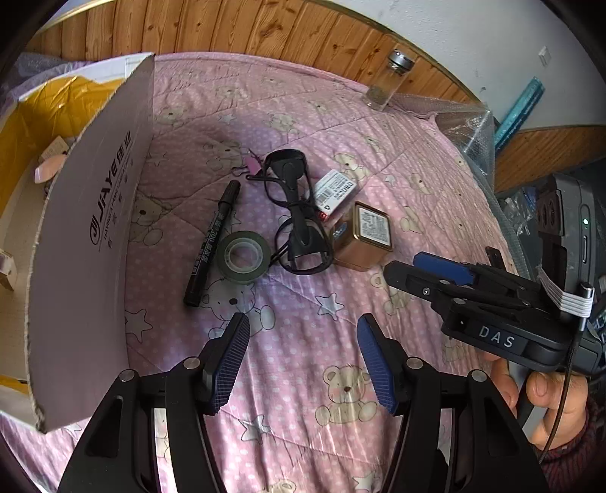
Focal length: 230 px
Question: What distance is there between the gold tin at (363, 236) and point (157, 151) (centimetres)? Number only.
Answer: 25.7

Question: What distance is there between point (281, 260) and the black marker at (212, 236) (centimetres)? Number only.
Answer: 6.7

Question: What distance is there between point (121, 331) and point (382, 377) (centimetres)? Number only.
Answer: 17.7

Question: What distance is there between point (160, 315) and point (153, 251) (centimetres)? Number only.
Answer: 5.8

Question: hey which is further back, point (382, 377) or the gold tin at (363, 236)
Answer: gold tin at (363, 236)

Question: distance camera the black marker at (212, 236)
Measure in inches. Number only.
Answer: 7.6

